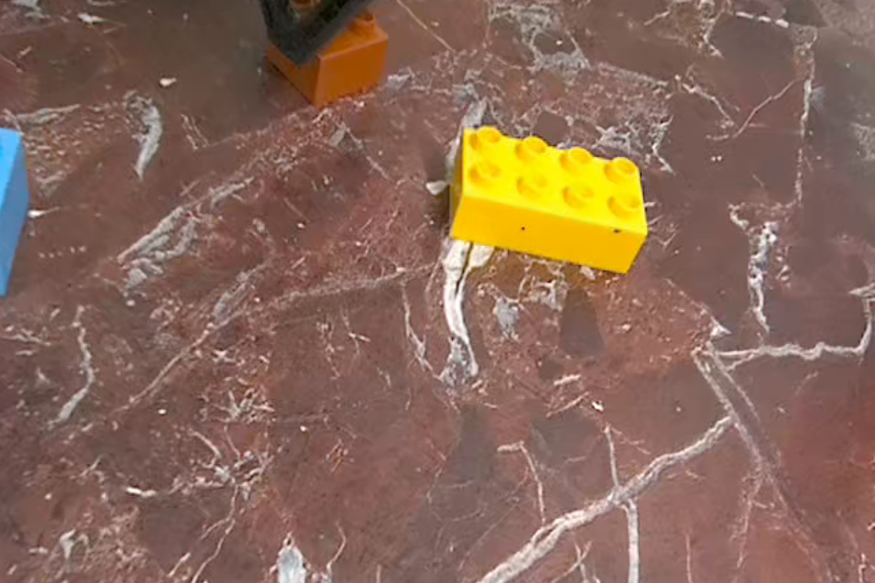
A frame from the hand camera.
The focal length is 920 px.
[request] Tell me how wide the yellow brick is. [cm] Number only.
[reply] 3.6
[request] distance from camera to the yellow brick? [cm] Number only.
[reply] 30.3
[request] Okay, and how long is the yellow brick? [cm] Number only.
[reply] 6.5
